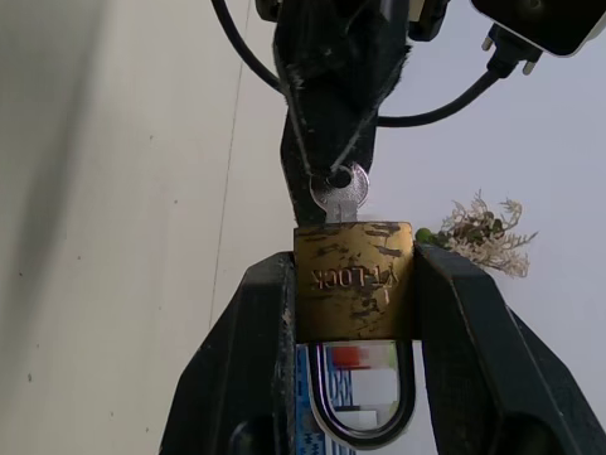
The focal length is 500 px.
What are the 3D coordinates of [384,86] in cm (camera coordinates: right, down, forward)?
(1.5, -2.6, 9.1)

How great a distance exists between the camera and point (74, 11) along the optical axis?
9.74 inches

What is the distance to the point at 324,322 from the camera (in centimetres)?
9.2

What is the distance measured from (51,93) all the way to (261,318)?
0.666ft

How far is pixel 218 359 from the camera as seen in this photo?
0.224ft

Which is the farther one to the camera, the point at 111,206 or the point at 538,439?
the point at 111,206

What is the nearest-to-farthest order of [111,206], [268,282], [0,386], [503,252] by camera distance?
[268,282] < [0,386] < [111,206] < [503,252]

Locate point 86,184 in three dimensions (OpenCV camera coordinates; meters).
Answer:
(-0.108, -0.022, 0.246)

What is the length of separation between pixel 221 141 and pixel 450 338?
38.0cm

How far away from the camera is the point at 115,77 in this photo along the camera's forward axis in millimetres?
277

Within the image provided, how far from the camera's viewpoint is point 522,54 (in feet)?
0.561

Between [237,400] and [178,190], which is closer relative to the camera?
[237,400]

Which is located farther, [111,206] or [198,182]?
[198,182]

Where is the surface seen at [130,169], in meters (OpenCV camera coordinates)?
(-0.100, -0.034, 0.285)

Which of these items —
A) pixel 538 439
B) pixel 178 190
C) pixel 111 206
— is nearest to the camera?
pixel 538 439

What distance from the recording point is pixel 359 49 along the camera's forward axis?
86 millimetres

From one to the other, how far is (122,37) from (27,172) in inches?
4.67

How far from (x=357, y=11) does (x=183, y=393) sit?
0.221 feet

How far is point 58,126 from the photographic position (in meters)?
0.229

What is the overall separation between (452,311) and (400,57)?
4.6cm

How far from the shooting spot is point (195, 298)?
361 mm

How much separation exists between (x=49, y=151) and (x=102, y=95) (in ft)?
0.187

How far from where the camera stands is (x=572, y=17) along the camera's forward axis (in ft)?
0.480
